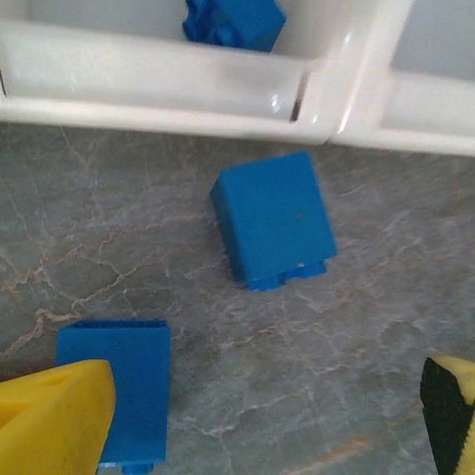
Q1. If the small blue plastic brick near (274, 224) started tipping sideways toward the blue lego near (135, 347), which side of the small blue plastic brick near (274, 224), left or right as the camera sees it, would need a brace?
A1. left

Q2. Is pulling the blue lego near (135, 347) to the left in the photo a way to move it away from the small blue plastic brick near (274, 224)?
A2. yes

